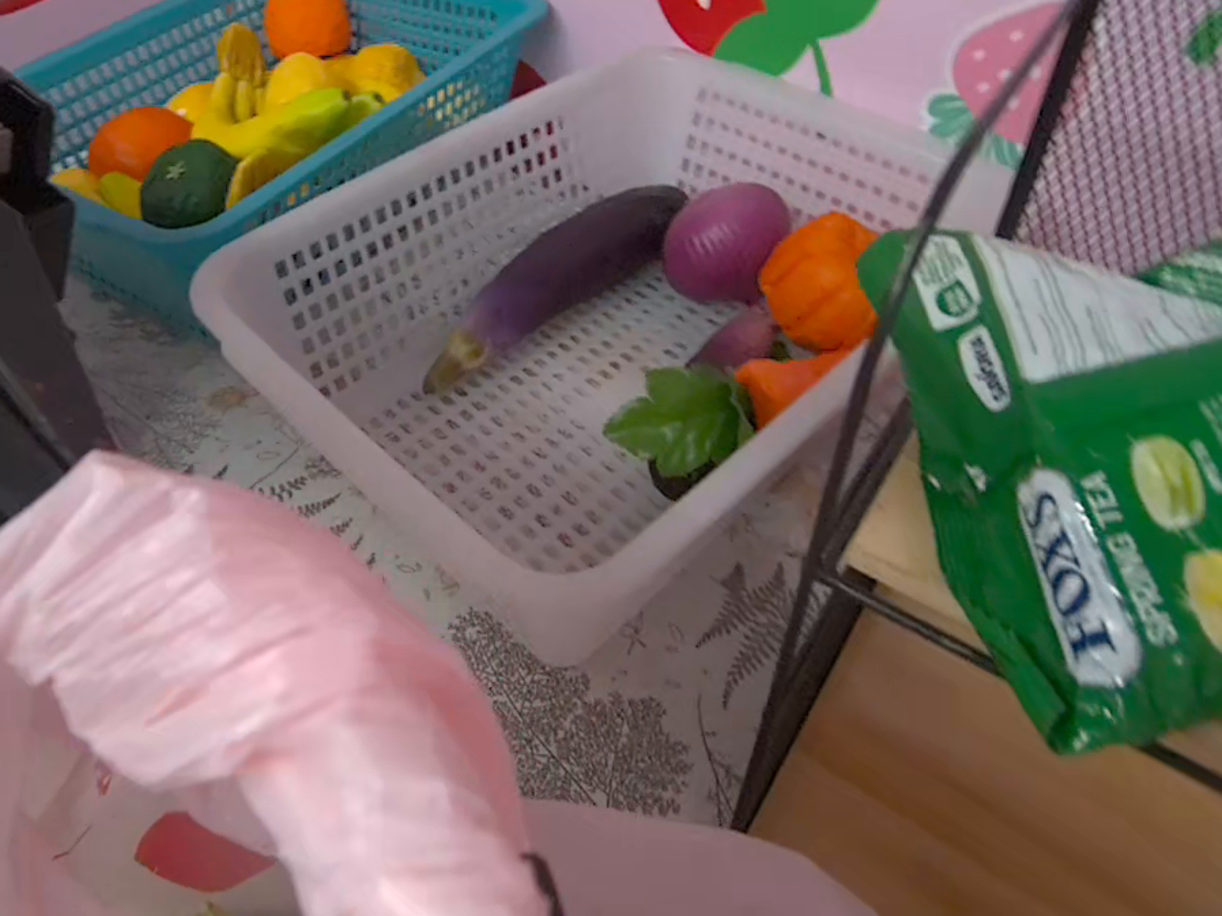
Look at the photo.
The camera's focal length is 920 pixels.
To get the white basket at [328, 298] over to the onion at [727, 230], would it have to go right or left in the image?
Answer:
right
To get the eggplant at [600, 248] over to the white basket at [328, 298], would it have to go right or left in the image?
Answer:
left
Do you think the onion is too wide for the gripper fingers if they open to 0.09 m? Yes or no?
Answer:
No.
